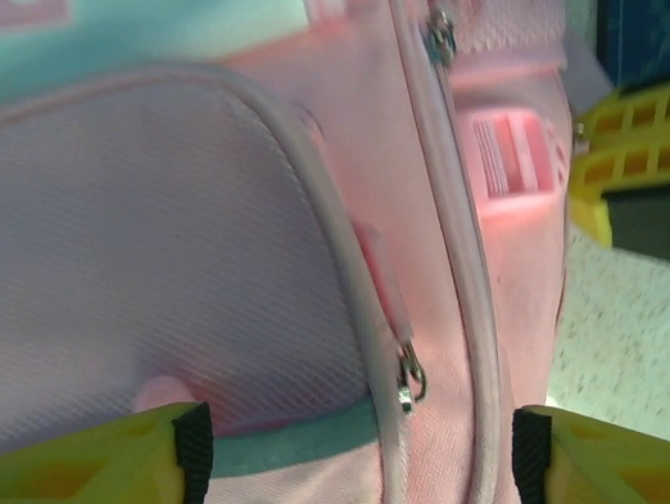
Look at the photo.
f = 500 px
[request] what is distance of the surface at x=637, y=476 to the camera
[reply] ~2.7 in.
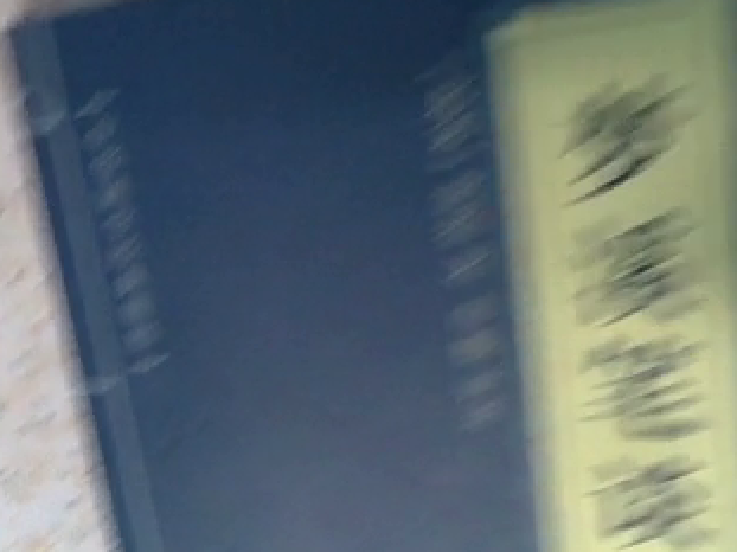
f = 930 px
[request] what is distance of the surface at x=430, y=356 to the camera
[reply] ~6.3 in.
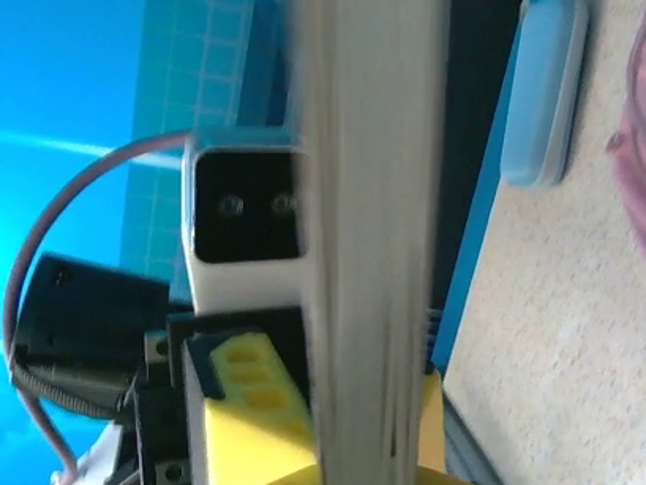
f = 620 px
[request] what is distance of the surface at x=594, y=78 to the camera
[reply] ~21.1 in.
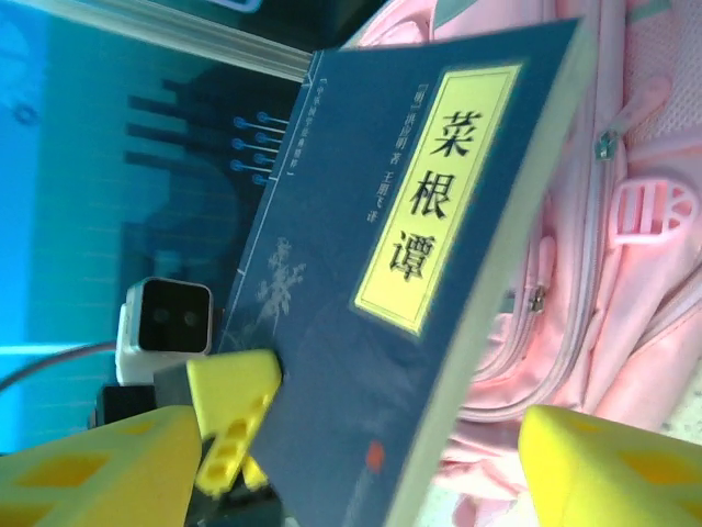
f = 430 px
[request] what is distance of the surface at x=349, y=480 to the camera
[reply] ~5.6 in.
